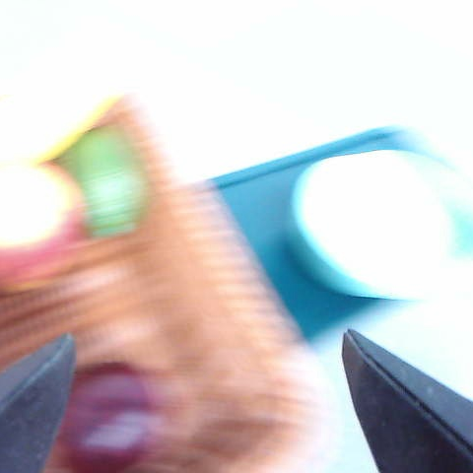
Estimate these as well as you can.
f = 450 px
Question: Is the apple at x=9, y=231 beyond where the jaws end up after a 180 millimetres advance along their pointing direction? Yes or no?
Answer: No.

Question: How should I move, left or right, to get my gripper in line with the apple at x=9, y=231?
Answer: Hmm, left.

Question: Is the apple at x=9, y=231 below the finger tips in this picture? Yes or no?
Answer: No.

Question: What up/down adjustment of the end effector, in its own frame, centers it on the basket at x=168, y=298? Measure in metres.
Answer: The gripper should go 0.076 metres down.

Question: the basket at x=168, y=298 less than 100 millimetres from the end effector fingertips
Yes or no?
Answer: No.

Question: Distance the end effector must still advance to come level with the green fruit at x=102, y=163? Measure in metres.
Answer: 0.195 metres in the pointing direction.

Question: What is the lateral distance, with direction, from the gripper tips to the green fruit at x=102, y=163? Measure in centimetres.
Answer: It's 7.4 centimetres to the left.

